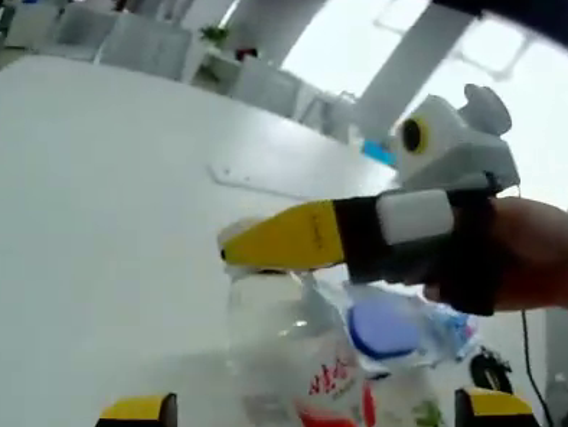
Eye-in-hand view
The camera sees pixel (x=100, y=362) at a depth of 141 millimetres.
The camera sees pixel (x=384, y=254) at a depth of 117 millimetres.
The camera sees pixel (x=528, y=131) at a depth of 1867 millimetres.
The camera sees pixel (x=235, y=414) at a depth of 157 millimetres.
